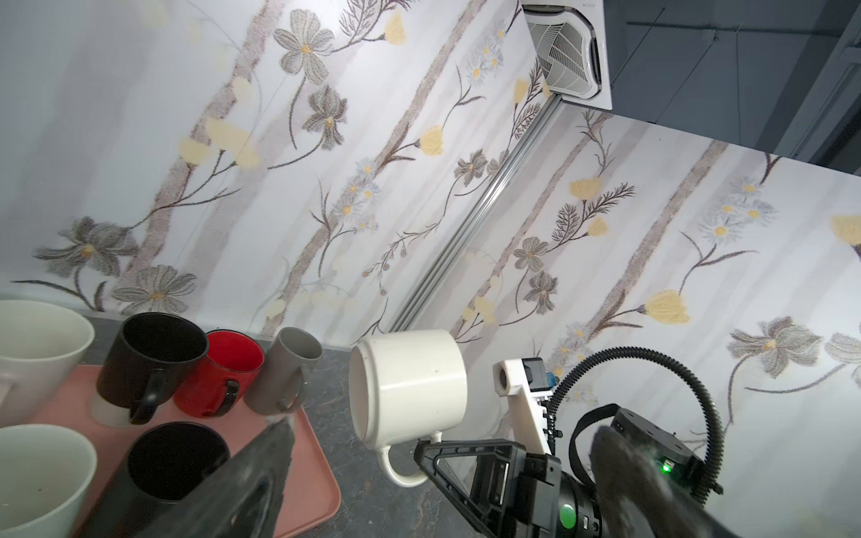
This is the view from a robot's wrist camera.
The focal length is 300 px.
Operator: If the black mug at pixel x=180, y=451 and the white mug at pixel x=408, y=372 traded places in a tray, with the black mug at pixel x=180, y=451 moving to where the white mug at pixel x=408, y=372 is, which way in the image would the black mug at pixel x=180, y=451 move, right or left?
Robot: right
Operator: If the black mug at pixel x=180, y=451 slides left in the image, does the sideways gap between it and the white mug at pixel x=408, y=372 get smaller?
Robot: no
